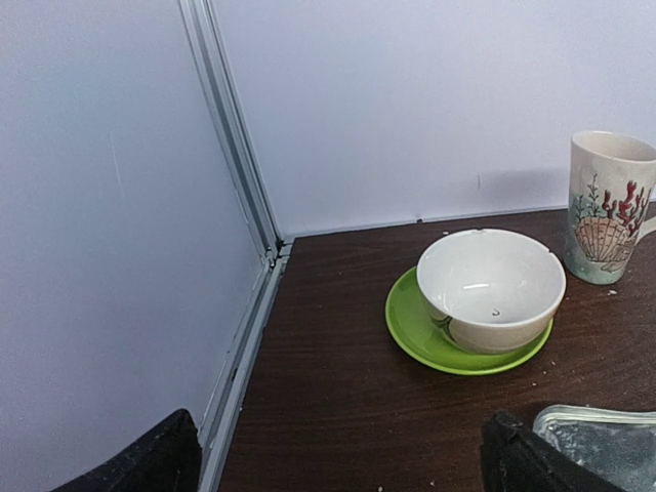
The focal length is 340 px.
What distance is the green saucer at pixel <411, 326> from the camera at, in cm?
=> The depth is 28.8 centimeters.
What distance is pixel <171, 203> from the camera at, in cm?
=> The depth is 30.3 centimeters.
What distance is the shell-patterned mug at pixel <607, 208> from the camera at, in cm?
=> The depth is 23.9 centimeters.
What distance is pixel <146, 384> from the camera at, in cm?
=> The depth is 23.0 centimeters.
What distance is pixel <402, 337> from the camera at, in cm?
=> The depth is 27.5 centimeters.
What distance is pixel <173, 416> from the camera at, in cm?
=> The depth is 8.4 centimeters.
